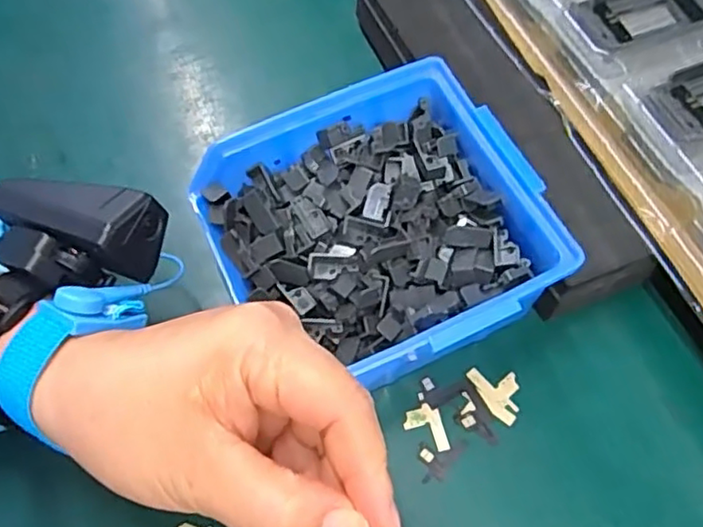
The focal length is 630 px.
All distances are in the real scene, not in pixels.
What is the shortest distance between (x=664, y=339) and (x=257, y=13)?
0.303 meters

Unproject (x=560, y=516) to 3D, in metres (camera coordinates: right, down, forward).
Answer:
(0.088, 0.107, 0.268)

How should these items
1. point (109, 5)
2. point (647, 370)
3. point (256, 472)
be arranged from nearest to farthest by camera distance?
point (256, 472) → point (647, 370) → point (109, 5)

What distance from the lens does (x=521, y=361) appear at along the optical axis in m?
0.298

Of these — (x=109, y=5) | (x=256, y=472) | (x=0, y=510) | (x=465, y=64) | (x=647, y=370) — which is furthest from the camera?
(x=109, y=5)

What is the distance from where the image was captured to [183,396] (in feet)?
0.598

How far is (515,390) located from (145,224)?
179 mm

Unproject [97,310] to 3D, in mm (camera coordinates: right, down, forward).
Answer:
(-89, 16, 218)

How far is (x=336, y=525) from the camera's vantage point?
0.179 meters

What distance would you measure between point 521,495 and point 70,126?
1.046 feet

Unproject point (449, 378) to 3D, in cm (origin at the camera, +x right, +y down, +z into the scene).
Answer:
(4.5, 5.4, 29.4)

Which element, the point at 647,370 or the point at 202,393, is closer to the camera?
the point at 202,393

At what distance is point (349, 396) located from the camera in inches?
7.13

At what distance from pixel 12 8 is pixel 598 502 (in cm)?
45.2

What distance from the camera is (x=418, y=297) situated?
11.03 inches

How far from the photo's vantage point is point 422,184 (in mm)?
295

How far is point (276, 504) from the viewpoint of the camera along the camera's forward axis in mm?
174

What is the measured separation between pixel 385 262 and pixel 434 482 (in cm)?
9.9

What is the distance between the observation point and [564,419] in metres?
0.287

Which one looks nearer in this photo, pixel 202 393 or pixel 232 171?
pixel 202 393

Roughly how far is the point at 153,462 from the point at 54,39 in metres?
0.328

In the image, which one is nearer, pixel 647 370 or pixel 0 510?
pixel 0 510

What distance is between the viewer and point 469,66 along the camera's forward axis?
33.5cm
